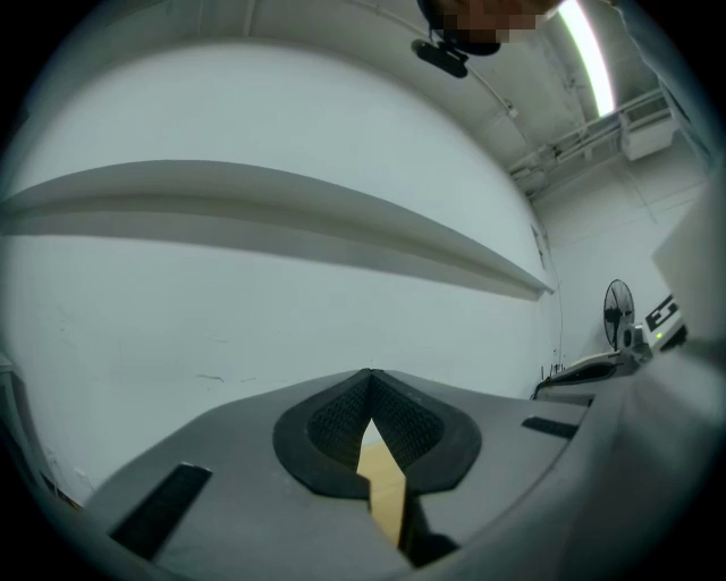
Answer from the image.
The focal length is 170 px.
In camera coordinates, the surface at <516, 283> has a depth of 120.4 centimeters.
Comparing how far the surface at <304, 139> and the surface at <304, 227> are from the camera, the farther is the surface at <304, 227>.
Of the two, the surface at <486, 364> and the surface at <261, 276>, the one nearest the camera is the surface at <261, 276>.
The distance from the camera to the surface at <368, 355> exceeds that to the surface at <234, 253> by 11.8 centimeters.
